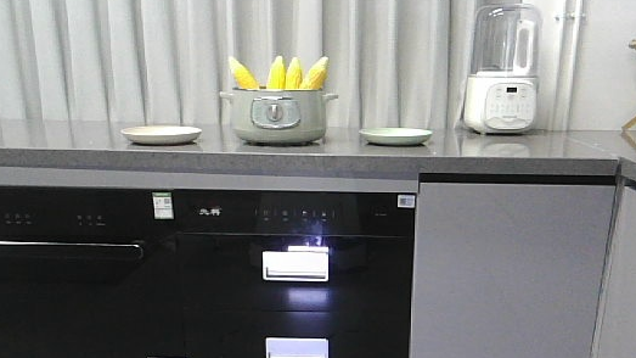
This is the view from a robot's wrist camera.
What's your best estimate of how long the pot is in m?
0.23
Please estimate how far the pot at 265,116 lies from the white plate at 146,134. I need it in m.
0.30
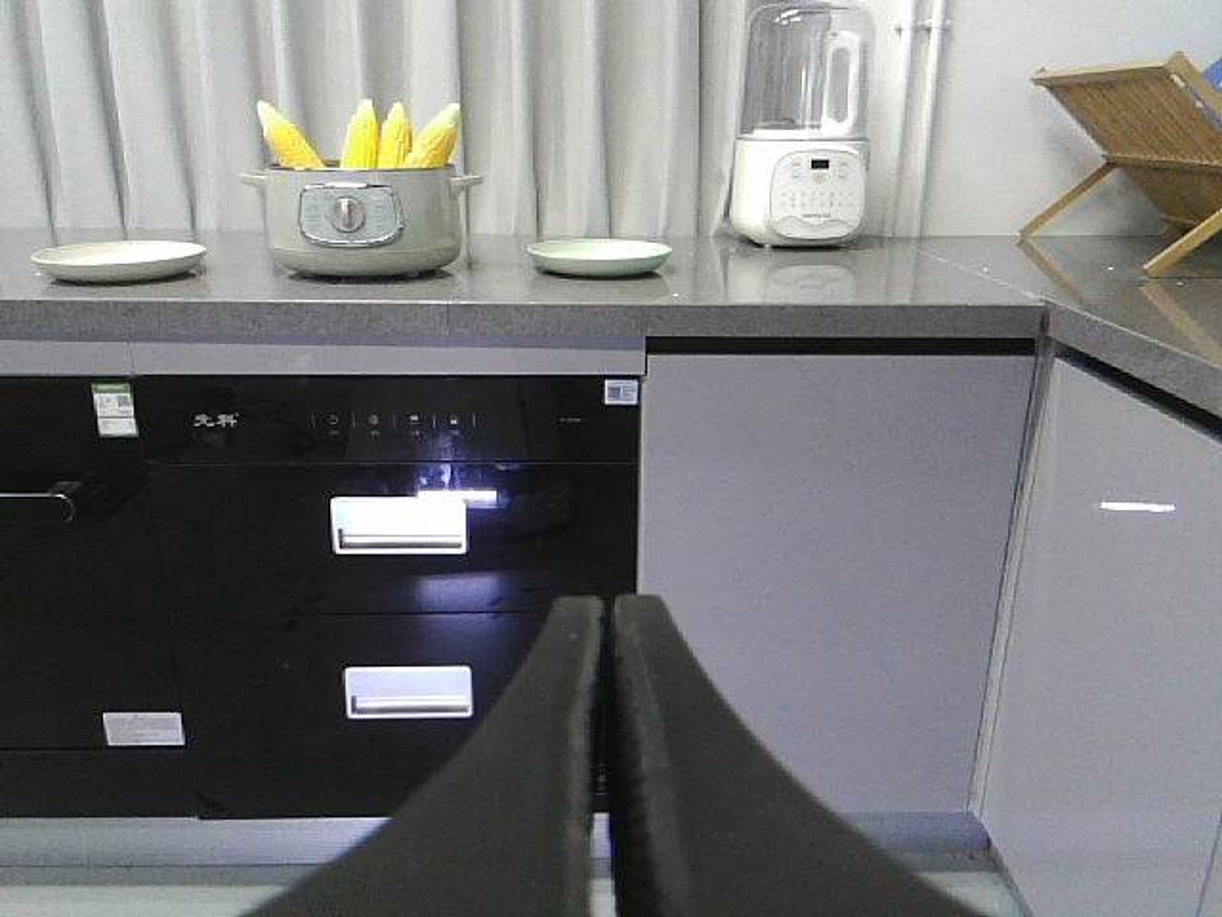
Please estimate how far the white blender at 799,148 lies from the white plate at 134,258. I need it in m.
0.94
